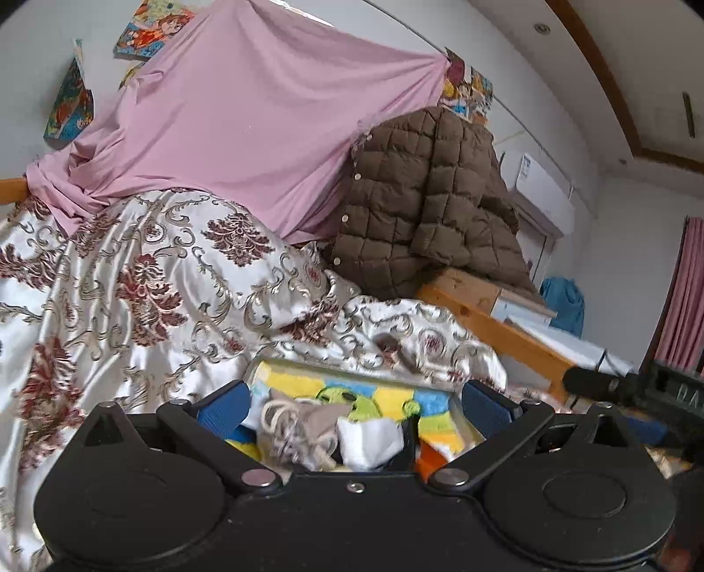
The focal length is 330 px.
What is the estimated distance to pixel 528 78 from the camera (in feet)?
5.244

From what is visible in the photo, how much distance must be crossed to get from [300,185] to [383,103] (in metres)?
0.518

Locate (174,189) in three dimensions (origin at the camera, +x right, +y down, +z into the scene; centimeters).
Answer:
(-48.3, -29.9, 73.8)

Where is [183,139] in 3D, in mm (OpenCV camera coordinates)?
(-543, -509, 833)

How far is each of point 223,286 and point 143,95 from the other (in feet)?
2.403

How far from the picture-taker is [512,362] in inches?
26.29

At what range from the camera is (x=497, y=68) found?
1481 millimetres

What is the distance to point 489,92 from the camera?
1.495m

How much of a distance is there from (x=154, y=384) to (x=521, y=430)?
43.9 cm

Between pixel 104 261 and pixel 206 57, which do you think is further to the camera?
pixel 206 57

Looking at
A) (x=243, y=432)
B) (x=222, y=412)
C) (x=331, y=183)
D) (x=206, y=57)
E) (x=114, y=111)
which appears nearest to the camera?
(x=222, y=412)

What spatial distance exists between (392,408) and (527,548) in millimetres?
516

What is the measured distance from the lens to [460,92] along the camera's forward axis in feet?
4.651

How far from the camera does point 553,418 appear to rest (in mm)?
82

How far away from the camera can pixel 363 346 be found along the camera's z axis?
2.395 feet

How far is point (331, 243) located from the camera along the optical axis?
118.1 cm

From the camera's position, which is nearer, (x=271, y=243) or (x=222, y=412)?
(x=222, y=412)
